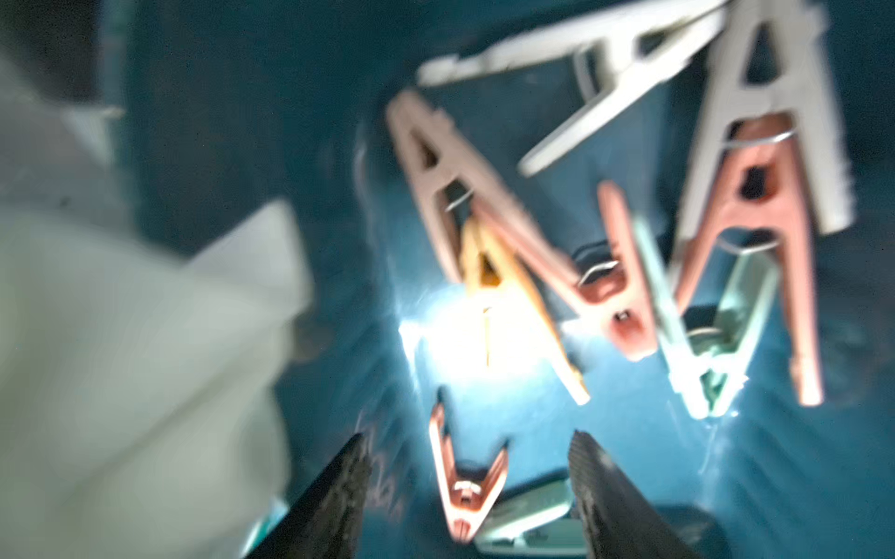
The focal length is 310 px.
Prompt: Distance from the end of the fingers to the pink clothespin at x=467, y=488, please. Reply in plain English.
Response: Roughly 7.9 cm.

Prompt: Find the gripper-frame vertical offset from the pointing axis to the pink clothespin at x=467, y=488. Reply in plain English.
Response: The gripper should go 7.2 cm down.

